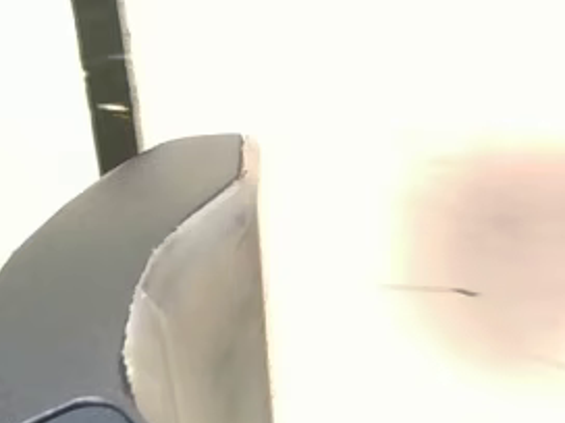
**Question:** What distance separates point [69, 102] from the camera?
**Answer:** 29.4 centimeters, roughly.

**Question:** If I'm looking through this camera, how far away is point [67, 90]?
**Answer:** Close to 29.2 centimeters.

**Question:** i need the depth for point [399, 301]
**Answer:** About 30.7 centimeters.

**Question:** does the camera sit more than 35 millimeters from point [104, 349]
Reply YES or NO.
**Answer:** YES

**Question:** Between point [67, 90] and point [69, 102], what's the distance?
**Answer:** Approximately 0.5 centimeters.

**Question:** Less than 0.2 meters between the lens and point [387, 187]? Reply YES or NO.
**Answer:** NO

